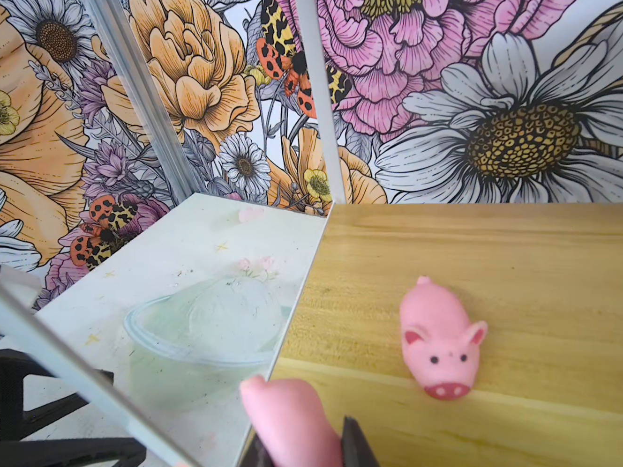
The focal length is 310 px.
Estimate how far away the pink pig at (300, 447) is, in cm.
7.9
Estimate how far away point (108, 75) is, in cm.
57.1
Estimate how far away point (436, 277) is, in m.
0.184
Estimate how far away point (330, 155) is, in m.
0.240
